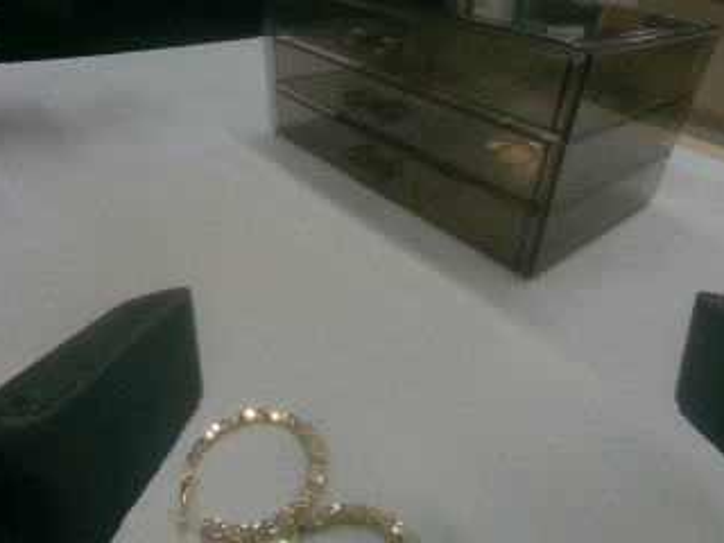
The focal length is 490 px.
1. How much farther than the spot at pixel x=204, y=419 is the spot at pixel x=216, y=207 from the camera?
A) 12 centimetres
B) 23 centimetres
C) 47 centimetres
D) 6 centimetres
A
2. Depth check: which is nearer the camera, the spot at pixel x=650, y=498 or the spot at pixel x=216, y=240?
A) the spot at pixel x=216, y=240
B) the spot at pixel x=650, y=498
B
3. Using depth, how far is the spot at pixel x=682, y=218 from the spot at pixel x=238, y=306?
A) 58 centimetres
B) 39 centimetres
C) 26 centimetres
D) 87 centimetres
C
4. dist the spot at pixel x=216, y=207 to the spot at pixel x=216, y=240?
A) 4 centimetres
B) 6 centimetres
A
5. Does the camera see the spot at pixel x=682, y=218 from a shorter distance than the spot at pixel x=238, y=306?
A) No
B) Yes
A
